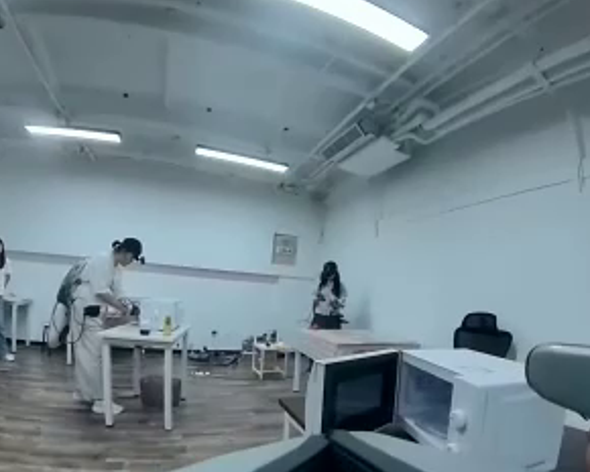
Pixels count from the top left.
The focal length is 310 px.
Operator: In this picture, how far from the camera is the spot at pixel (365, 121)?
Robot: It's about 3.23 metres away.
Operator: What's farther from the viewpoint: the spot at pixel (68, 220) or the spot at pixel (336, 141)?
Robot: The spot at pixel (68, 220), it's more distant.
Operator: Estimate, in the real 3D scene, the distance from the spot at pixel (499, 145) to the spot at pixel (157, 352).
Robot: My estimate is 5.27 metres.
